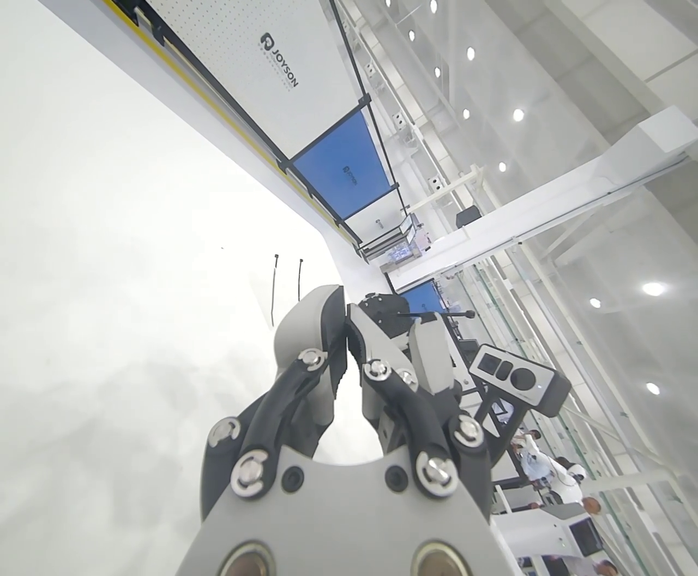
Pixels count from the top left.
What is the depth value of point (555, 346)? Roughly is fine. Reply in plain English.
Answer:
Close to 14 feet.
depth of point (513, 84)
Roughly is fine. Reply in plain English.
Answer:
About 11 feet.
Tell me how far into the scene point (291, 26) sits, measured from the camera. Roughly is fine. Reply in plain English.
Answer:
Maybe 5 feet.
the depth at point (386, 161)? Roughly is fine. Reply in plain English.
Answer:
Roughly 9 feet.
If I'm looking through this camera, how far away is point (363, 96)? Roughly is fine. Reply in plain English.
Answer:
Looks like 7 feet.
